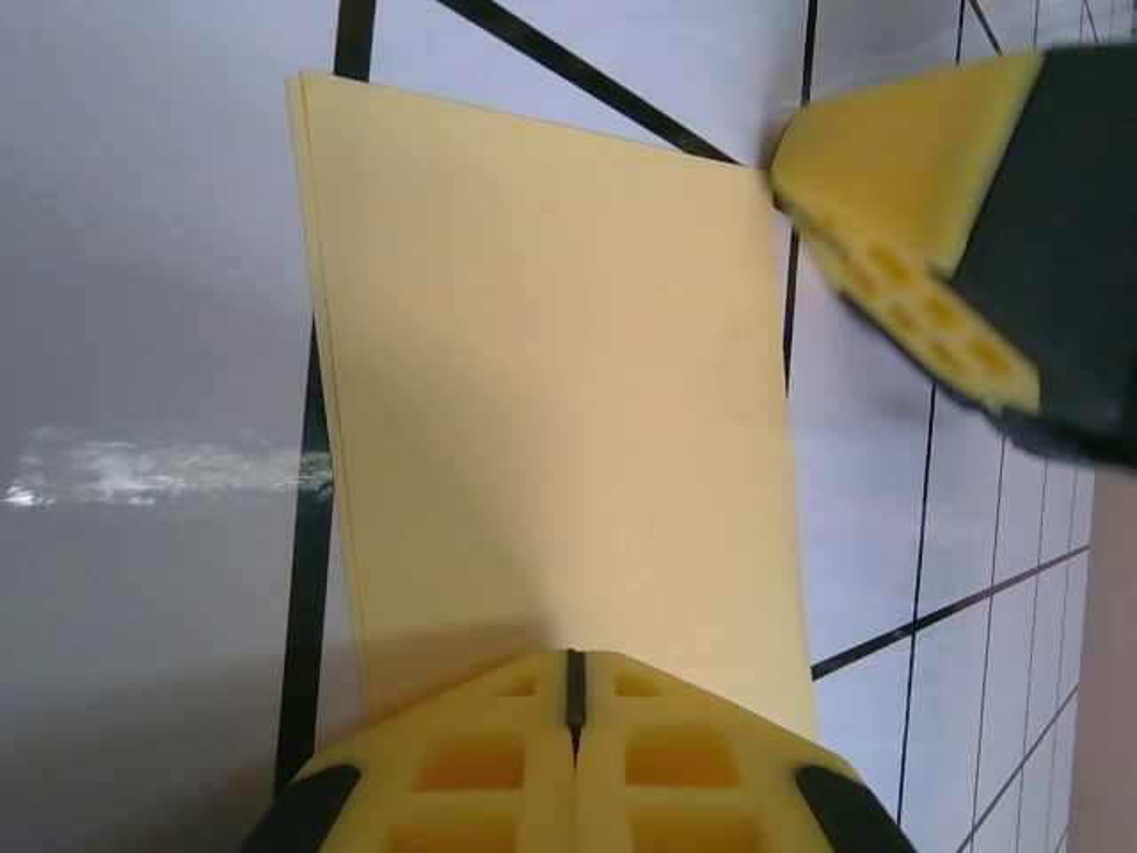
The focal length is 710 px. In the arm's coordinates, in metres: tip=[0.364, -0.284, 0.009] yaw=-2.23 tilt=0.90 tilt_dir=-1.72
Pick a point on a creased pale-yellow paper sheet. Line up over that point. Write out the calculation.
Creased pale-yellow paper sheet: at (551, 301)
Where the gripper would land: (546, 675)
Gap right in the image ≈ 0.001 m
Gap up in the image ≈ 0.051 m
Image right, in the arm's axes = (cos(yaw), sin(yaw)) = (cos(-2.23), sin(-2.23)) = (-0.612, -0.790)
Image up, in the arm's axes = (-sin(yaw), cos(yaw)) = (0.790, -0.612)
Move = gap right * image right + gap up * image up = 0.001 * (-0.612, -0.790) + 0.051 * (0.790, -0.612) = (0.040, -0.032) m
Goal = tip + move = (0.364, -0.284) + (0.040, -0.032) = (0.404, -0.316) m
Distance to move = sqrt(0.040^2 + (-0.032)^2) = 0.051 m
Lined up before the move (within 0.02 m)? 0.051 >= 0.02, so no
